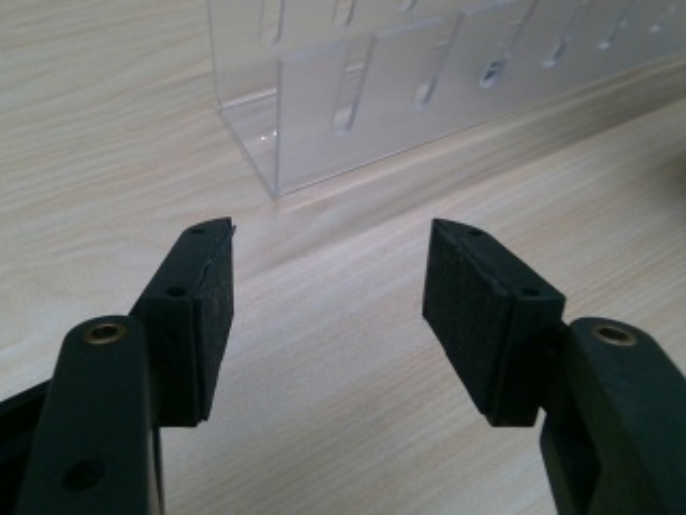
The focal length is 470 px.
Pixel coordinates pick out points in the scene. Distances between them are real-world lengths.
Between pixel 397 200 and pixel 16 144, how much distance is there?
0.174 metres

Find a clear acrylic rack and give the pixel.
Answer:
(446, 89)

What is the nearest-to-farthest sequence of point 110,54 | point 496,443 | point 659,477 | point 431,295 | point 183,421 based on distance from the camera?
point 659,477 < point 183,421 < point 431,295 < point 496,443 < point 110,54

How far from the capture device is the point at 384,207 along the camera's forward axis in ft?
0.677

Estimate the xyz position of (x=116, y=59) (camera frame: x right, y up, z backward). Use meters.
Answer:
(-0.120, 0.106, -0.236)

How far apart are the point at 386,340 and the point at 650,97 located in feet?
0.728

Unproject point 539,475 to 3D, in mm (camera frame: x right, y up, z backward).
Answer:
(62, -70, -155)

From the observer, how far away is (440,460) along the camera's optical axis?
152mm

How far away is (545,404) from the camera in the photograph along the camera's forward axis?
3.34 inches

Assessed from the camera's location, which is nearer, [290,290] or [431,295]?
[431,295]

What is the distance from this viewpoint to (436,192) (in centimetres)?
21.5

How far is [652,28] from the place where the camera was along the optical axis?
0.257 metres

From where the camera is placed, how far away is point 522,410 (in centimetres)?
8.9

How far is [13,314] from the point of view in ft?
0.511

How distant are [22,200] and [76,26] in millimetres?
125

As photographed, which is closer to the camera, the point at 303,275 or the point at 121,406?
the point at 121,406

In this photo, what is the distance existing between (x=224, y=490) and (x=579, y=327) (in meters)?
0.111

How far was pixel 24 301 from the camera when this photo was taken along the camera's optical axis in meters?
0.159
